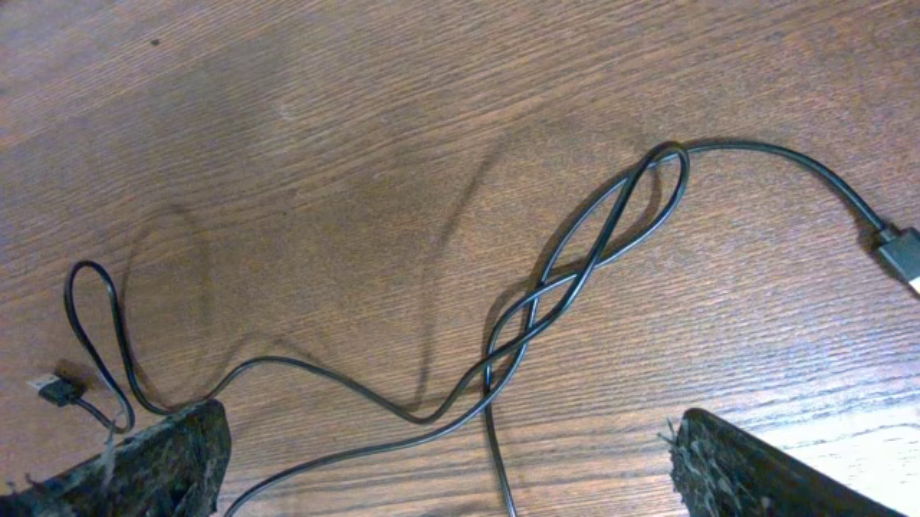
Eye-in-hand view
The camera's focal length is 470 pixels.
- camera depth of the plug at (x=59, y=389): 0.276 m.
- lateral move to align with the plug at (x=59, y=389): 0.238 m left.
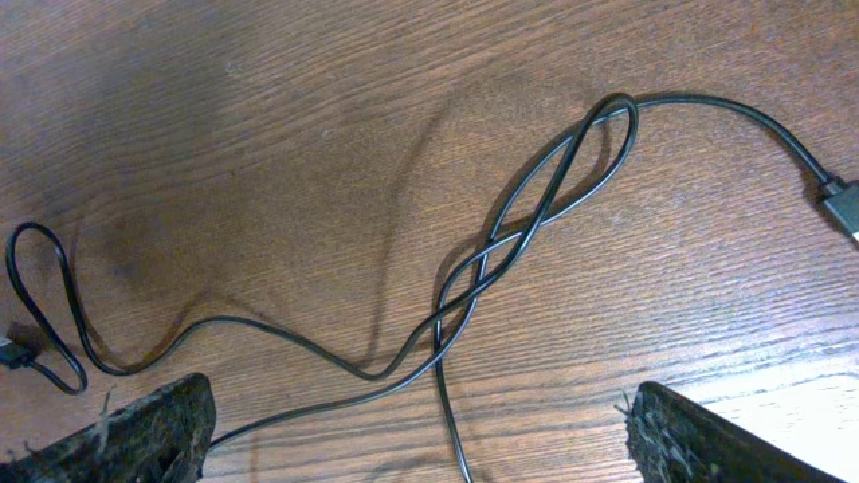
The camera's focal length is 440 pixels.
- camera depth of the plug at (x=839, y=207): 0.170 m.
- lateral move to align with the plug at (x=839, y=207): 0.163 m right.
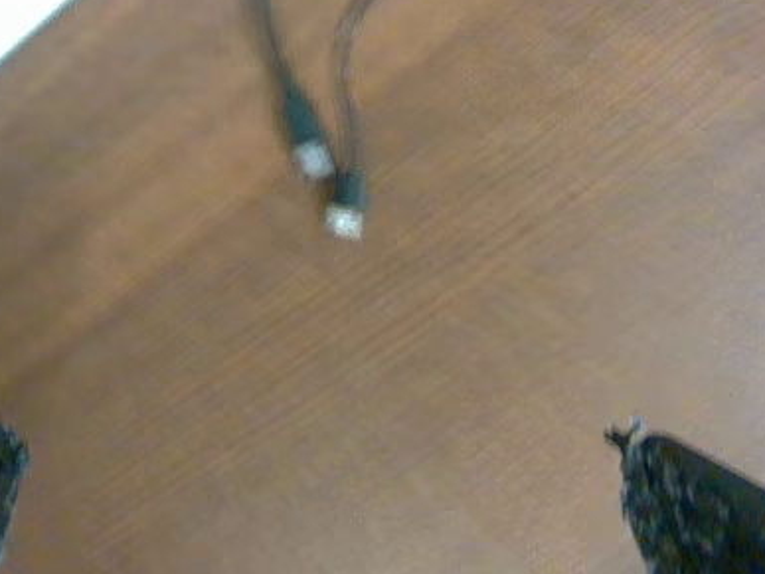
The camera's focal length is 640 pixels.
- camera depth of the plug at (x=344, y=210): 0.294 m.
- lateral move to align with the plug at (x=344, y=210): 0.005 m right.
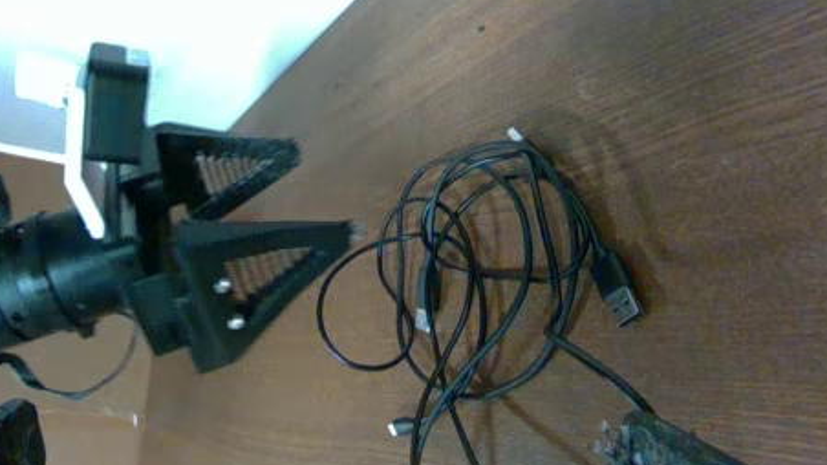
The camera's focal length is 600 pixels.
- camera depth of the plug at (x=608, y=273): 0.255 m.
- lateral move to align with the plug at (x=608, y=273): 0.117 m right.
